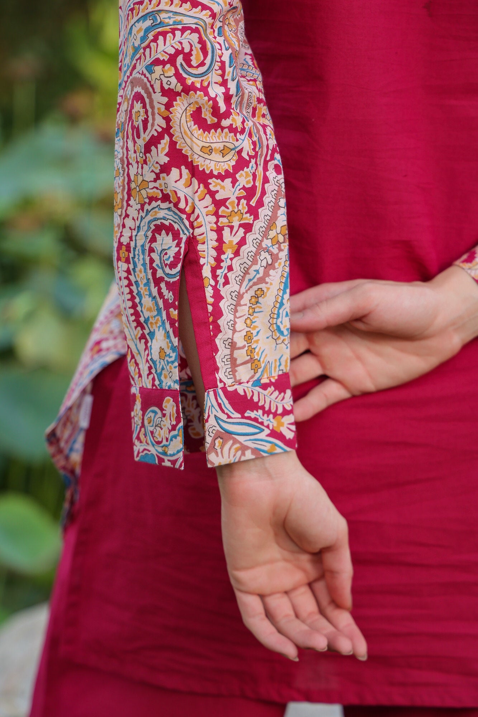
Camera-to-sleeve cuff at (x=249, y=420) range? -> 74.0 centimetres
